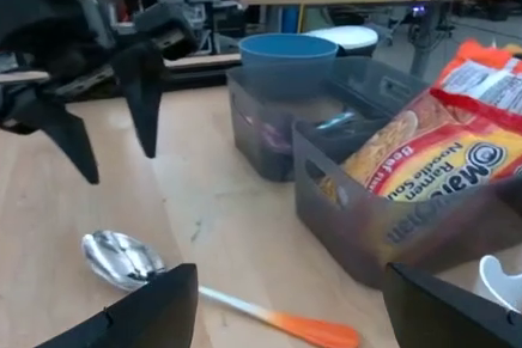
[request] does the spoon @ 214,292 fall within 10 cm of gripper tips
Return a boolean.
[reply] False
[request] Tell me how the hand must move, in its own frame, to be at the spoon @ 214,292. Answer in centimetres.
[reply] 3.7 cm left, 9.2 cm down and 13.7 cm forward
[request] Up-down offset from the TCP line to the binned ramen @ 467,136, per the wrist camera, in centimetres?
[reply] 0.8 cm up
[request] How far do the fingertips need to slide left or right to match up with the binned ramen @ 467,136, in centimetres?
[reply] 14.4 cm right
